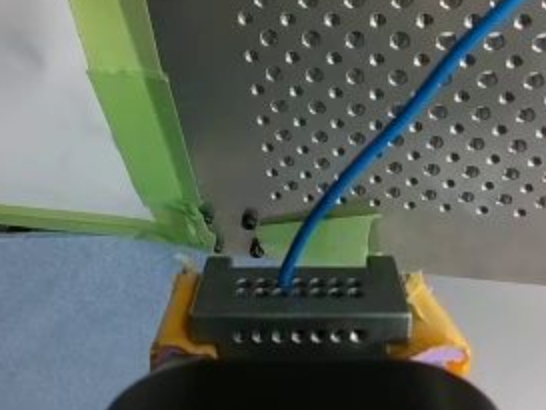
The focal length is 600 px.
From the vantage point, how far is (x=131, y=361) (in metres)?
0.57

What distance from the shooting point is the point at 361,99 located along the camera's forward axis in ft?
1.02

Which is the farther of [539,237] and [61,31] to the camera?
[539,237]

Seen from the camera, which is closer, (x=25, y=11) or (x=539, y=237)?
(x=25, y=11)

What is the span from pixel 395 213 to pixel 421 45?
4.82 inches

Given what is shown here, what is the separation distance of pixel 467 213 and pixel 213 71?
171mm

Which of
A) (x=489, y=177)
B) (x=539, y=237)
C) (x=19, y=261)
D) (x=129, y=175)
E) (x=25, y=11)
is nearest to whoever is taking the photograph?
(x=25, y=11)

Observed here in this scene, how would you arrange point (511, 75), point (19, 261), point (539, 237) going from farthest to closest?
1. point (19, 261)
2. point (539, 237)
3. point (511, 75)

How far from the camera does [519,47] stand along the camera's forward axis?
270 mm

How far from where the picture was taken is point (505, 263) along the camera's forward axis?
1.271ft

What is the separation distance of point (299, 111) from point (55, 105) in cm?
14.7

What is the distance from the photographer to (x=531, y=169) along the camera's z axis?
1.057ft

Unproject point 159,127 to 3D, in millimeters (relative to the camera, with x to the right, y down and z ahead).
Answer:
(-67, -46, 356)

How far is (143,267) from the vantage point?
1.607 ft

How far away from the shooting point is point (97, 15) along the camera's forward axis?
304mm

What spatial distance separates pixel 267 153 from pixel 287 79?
5.7 centimetres

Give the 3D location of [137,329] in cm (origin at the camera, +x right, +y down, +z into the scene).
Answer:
(-12.1, 11.1, 54.0)

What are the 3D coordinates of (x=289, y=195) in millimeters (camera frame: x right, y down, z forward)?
(10, -6, 377)

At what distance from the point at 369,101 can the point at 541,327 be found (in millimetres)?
245

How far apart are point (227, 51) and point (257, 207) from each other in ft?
0.39

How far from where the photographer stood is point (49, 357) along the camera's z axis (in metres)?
0.56

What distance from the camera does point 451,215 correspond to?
36.3cm
